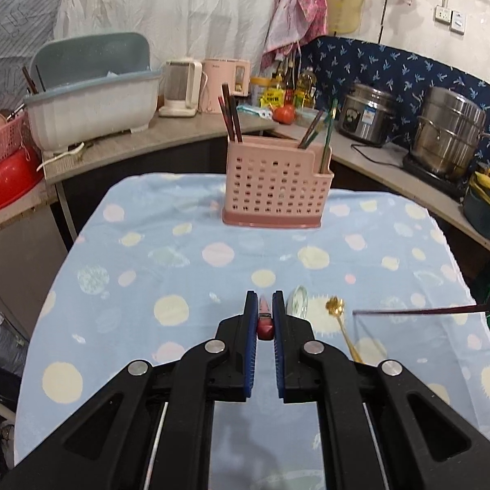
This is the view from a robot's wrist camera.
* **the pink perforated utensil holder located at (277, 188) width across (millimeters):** 182
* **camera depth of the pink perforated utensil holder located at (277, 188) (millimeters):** 417
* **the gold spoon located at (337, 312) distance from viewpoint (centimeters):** 32.5
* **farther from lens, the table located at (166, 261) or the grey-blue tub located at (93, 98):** grey-blue tub
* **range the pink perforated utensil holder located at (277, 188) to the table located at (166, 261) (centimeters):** 21.3
